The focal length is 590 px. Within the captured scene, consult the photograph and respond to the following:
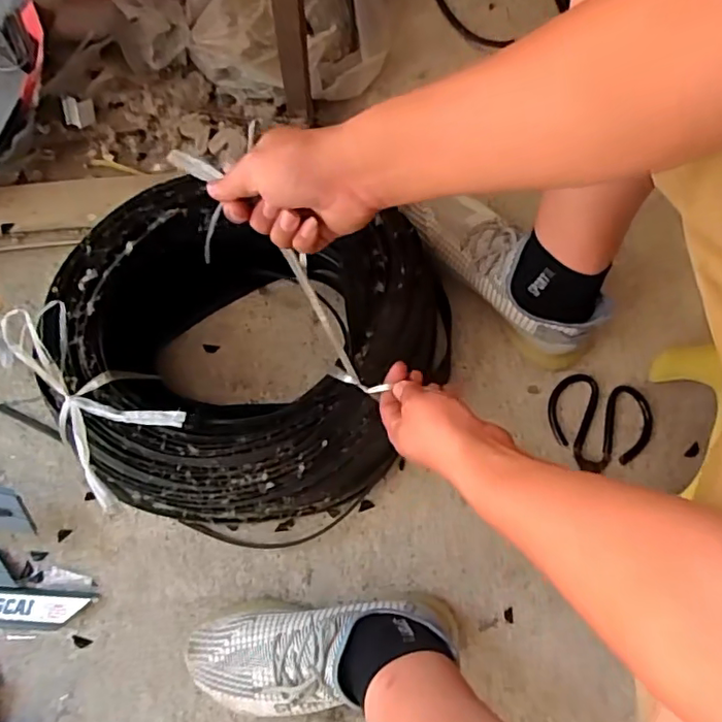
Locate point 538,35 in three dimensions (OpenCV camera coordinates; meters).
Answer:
(0.105, -0.193, 0.350)

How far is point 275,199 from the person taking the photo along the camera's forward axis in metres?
0.45

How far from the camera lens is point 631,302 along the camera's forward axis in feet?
2.52

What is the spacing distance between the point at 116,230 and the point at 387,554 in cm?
46.6

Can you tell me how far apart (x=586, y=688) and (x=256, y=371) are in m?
0.53

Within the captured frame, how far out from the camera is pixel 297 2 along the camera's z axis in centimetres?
61.2

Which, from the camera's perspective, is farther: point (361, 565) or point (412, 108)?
point (361, 565)

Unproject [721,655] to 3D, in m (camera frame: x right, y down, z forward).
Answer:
(0.151, 0.124, 0.248)

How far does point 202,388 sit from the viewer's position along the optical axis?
28.66 inches

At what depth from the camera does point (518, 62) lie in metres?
0.35

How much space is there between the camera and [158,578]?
675mm

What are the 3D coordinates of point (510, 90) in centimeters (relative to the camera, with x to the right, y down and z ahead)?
(8.8, -16.0, 35.0)

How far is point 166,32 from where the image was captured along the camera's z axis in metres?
0.75

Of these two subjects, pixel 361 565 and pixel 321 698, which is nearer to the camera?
pixel 321 698

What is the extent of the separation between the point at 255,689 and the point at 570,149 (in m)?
0.56

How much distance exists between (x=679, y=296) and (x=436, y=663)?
0.56 metres

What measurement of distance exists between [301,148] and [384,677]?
42.6 cm

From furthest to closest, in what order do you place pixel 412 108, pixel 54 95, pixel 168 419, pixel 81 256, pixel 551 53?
pixel 54 95
pixel 81 256
pixel 168 419
pixel 412 108
pixel 551 53

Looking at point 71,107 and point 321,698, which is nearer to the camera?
point 321,698

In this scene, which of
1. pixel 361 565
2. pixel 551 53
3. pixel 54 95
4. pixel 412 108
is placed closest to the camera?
pixel 551 53

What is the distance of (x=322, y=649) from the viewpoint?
0.56 metres

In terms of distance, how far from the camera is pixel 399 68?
83.9 cm

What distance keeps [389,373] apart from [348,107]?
1.429ft
